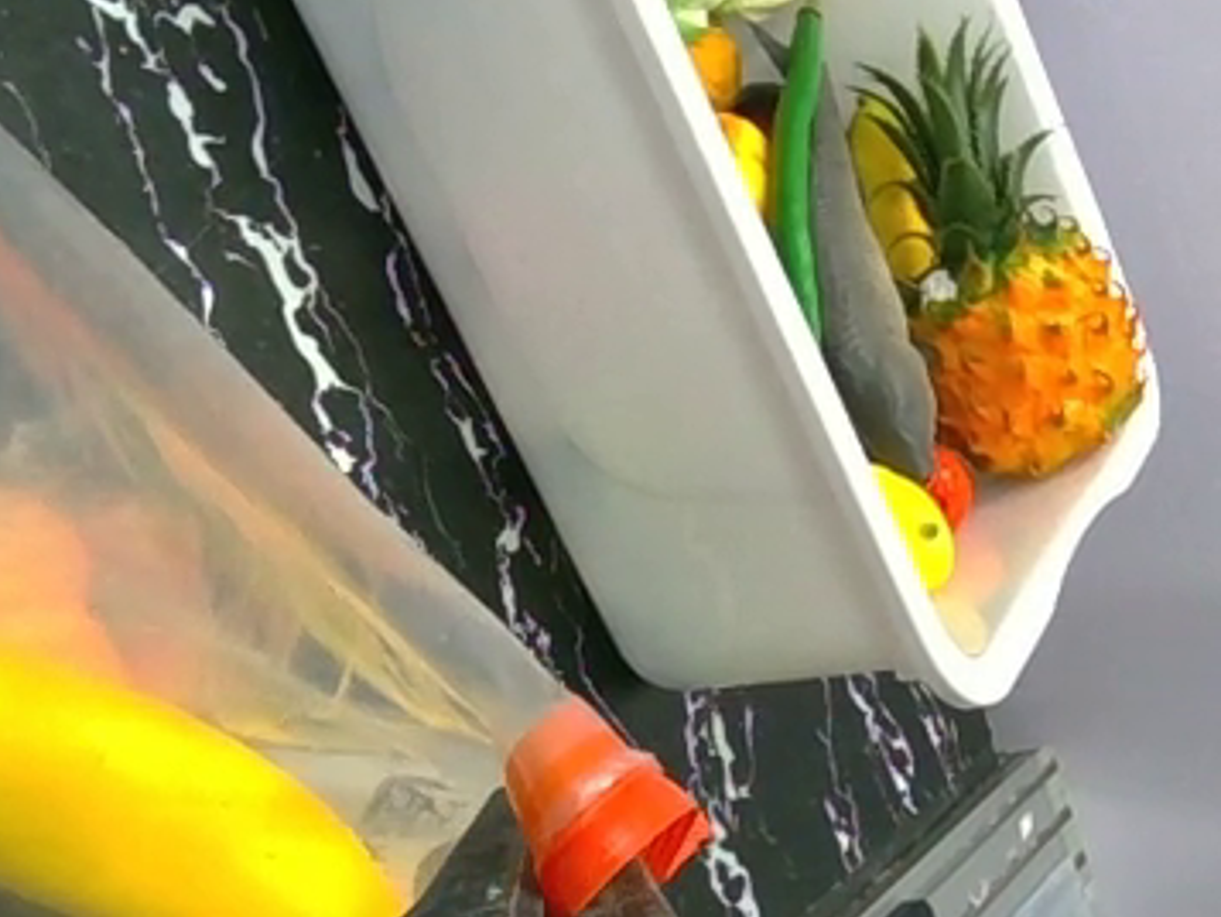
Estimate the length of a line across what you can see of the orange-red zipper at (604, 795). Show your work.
Physical size ~ 1.3 cm
Endpoints: (524, 832), (661, 770)
Size in the image = sqrt((661 - 524)**2 + (832 - 770)**2) = 150 px
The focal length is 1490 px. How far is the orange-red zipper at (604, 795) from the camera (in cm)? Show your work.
Depth = focal length * physical size / size in the image = 1490 * 1.3 / 150 = 12.9 cm
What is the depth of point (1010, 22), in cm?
65.6
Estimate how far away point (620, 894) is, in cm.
11.0
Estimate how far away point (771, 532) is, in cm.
49.4
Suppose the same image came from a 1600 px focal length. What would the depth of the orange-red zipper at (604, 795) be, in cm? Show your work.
Depth = focal length * physical size / size in the image = 1600 * 1.3 / 150 = 13.9 cm
